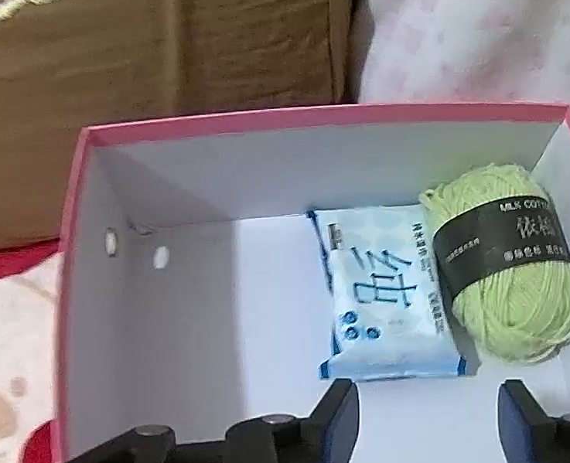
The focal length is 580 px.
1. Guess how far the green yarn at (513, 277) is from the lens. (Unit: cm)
29.5 centimetres
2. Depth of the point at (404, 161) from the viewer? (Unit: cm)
34.6 centimetres
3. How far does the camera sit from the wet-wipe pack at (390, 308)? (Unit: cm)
33.4 centimetres
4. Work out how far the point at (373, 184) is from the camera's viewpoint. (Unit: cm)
36.5 centimetres
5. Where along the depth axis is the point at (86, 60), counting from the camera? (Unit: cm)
31.5 centimetres
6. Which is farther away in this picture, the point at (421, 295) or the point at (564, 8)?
The point at (421, 295)
